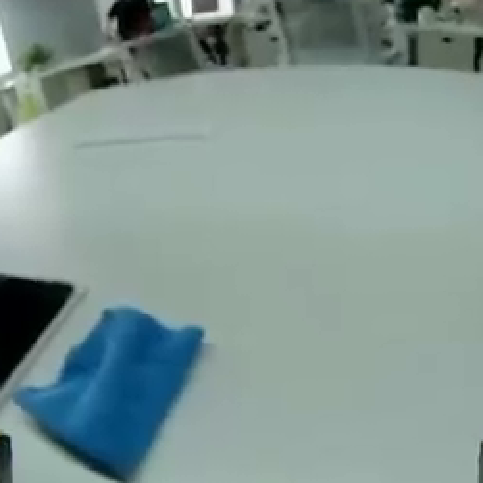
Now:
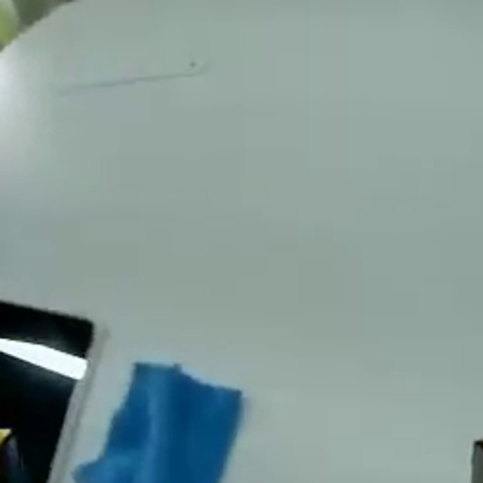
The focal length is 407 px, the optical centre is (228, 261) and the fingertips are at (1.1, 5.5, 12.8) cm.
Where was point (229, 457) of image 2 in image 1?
[183, 390]
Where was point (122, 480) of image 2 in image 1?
[62, 400]
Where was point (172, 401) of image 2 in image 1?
[131, 335]
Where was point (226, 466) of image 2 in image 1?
[177, 399]
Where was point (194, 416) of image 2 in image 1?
[151, 349]
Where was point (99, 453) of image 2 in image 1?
[48, 380]
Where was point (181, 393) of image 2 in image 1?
[143, 330]
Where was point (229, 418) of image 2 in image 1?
[188, 354]
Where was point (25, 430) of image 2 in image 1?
out of view
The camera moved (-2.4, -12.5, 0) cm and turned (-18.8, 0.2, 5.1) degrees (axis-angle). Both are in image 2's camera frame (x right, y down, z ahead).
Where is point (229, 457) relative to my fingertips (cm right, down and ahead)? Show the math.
Match in image 1: (183, 390)
Lens distortion: significant, but it mostly cancels in the depth
Corrected for the turn = (183, 390) rotated by (18.8, -0.2, -5.1) degrees = (189, 256)
Disparity in y = 256 - 457 = -201 px
Pixels from centre = 256 - 261 = -5 px
Depth = (focal length * move down - pixels from centre * move ahead) / disparity = (407 * (-12.5) - (-5) * 0) / (-201) = (-5087.5 - 0) / (-201) = -5087.5 / (-201) = 25.3 cm
Right of the camera ≈ 0.1 cm
Down from the camera ≈ 13.3 cm
From the fingertips = (right, down, depth) - fingertips = (0.1, 13.3, 25.3) - (1.1, 5.5, 12.8) = (-1.0, 7.8, 12.5) cm
If I closed now, would that point be between the fingertips? no
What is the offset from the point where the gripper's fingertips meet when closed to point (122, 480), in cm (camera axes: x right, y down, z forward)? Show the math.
Match in image 1: (62, 400)
Lens distortion: too large to triangulate
Estimated depth ≈ 22.9 cm
Right of the camera ≈ -6.9 cm
Down from the camera ≈ 14.1 cm
From the fingertips = (right, down, depth) - fingertips = (-6.9, 14.1, 22.9) - (1.1, 5.5, 12.8) = (-8.0, 8.6, 10.1) cm
If I closed now, would that point be between the fingertips? no
